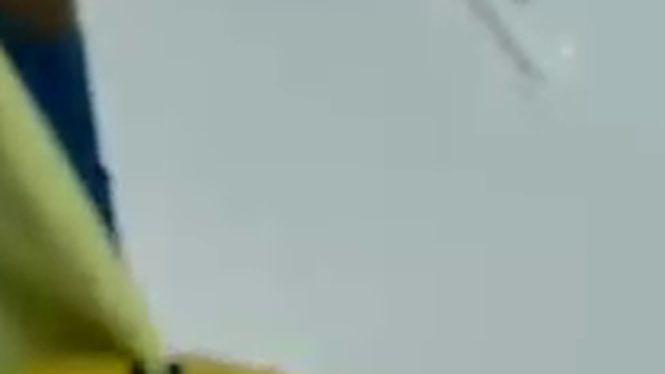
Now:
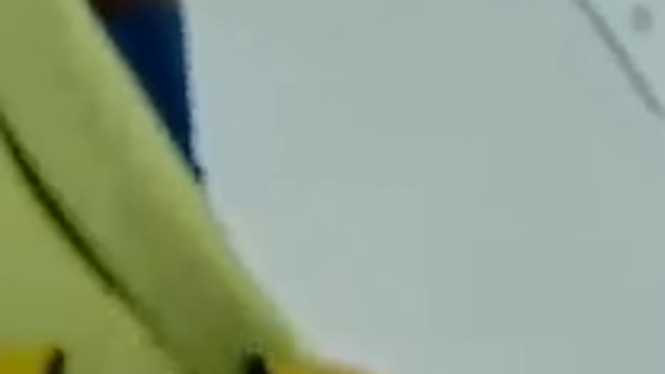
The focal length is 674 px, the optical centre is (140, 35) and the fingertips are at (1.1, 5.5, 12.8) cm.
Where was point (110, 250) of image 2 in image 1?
[22, 280]
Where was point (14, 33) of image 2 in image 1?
out of view
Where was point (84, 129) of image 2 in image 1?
out of view
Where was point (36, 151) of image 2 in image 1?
out of view
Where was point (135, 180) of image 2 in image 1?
[43, 213]
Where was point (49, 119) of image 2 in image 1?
out of view
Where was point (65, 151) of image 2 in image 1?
out of view
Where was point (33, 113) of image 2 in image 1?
out of view
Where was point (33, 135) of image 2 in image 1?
out of view
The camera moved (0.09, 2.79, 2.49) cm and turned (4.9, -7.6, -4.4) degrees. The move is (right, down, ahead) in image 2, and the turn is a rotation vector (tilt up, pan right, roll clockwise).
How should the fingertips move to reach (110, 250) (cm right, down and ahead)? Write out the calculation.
In image 1: (22, 280)
Lens distortion: noticeable, but triangulation still works here
Without the rotation = (22, 280) rotated by (-4.9, 7.6, 4.4) degrees = (89, 336)
Disparity in y = 336 − 250 = 86 px
Pixels from centre = 336 − 35 = 301 px
Depth = (focal length × move down − pixels from centre × move ahead) / disparity = (674 × 2.79 − 301 × 2.49) / 86 = (1880.46 − 749.49) / 86 = 1130.97 / 86 = 13.2 cm
Right of the camera = (x − centre x) × depth / focal length = (110 − 140) × 13.2 / 674 = -0.6 cm
Down from the camera = (y − centre y) × depth / focal length = (250 − 35) × 13.2 / 674 = 4.2 cm
From the fingertips = (right, down, depth) − fingertips = (-0.6, 4.2, 13.2) − (1.1, 5.5, 12.8) = (-1.7, -1.3, 0.4) cm
Between the fingers? maybe
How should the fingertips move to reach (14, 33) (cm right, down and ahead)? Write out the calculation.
In image 1: out of view, so can't triangulate
Estimated depth ≈ 15.8 cm
Right of the camera = (x − centre x) × depth / focal length = (14 − 140) × 15.8 / 674 = -3.0 cm
Down from the camera = (y − centre y) × depth / focal length = (33 − 35) × 15.8 / 674 = 0.0 cm
From the fingertips = (right, down, depth) − fingertips = (-3.0, 0.0, 15.8) − (1.1, 5.5, 12.8) = (-4.1, -5.5, 3.0) cm
Between the fingers? no
